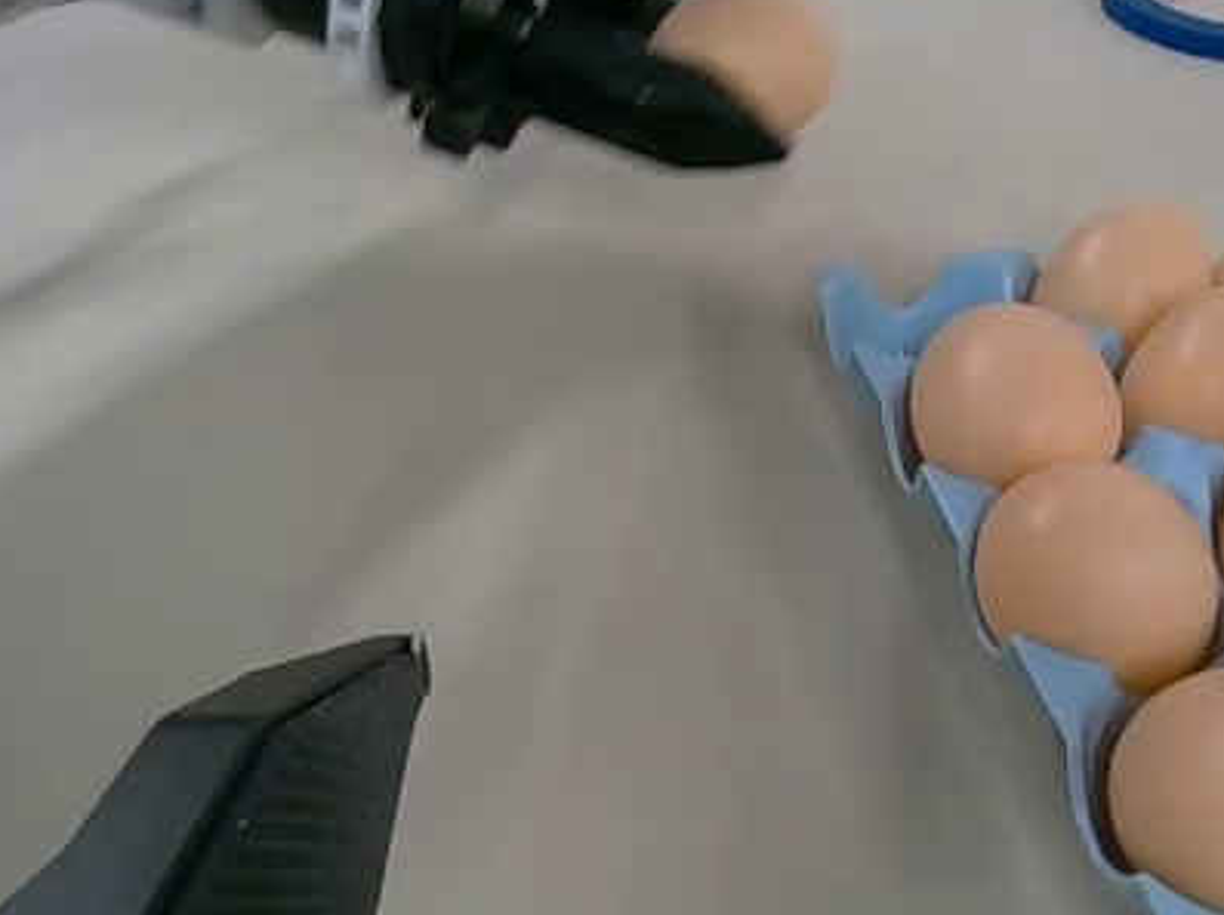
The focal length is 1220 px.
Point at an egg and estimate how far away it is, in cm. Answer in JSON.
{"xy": [1096, 565], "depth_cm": 20.4}
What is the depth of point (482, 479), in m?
0.28
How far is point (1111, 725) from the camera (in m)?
0.20
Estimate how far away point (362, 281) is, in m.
0.34
